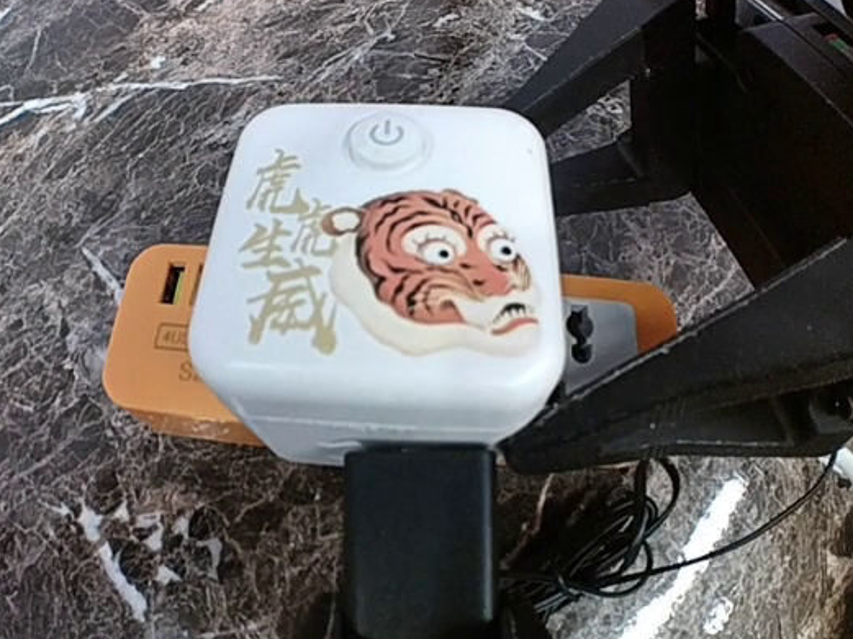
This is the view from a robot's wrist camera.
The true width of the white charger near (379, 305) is 5.5 centimeters.
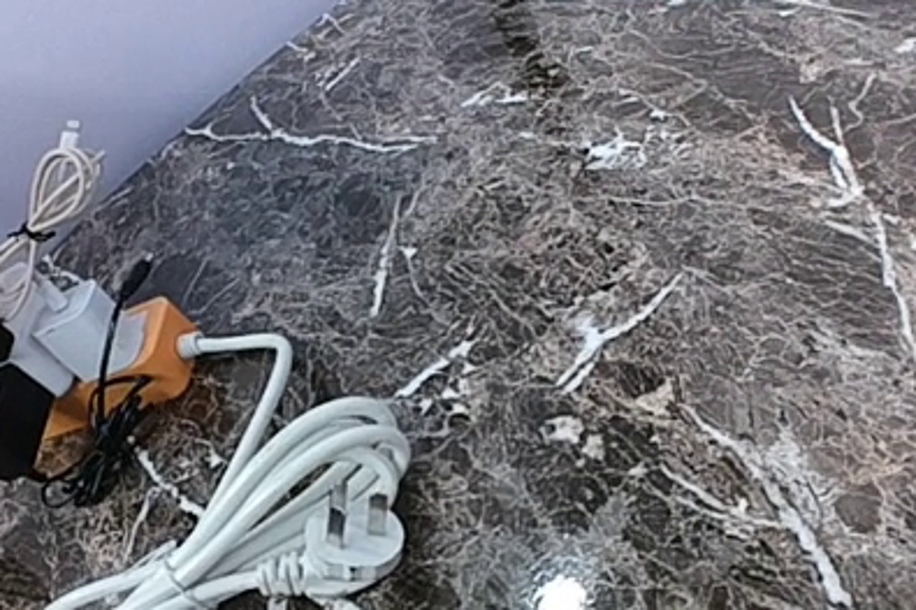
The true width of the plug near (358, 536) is 3.5 centimeters.
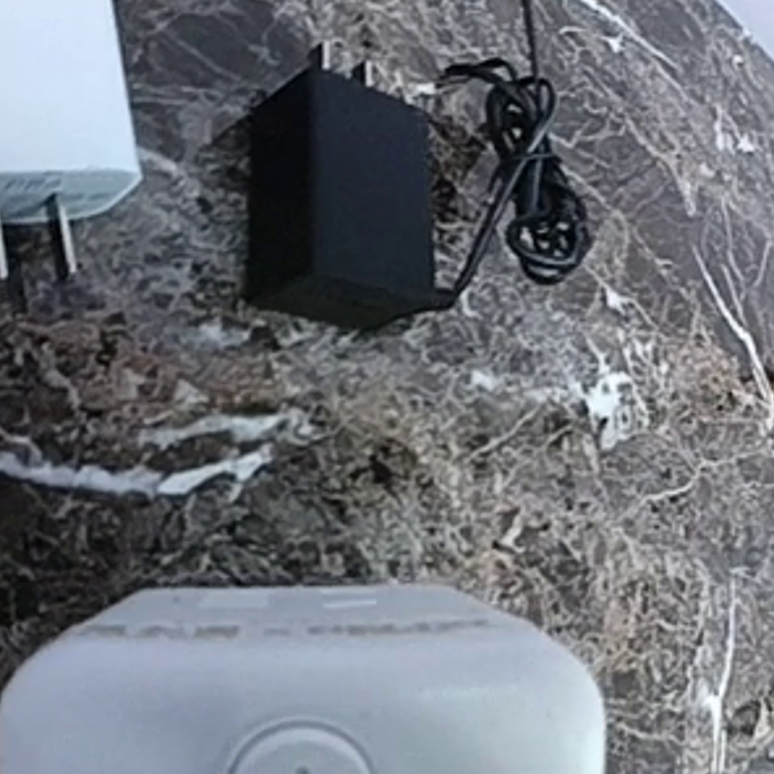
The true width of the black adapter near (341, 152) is 4.0 centimeters.
